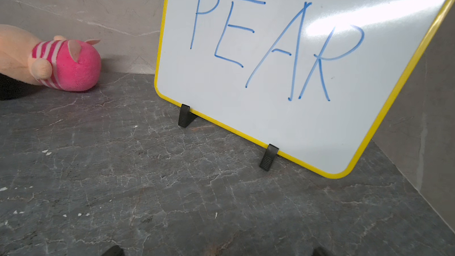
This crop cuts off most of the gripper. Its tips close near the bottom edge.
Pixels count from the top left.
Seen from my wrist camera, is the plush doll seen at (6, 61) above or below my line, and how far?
up 6.5 centimetres
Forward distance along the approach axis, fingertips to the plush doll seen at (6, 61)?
roughly 21.9 centimetres
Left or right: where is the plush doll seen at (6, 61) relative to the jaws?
left
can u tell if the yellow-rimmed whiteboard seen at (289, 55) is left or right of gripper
right
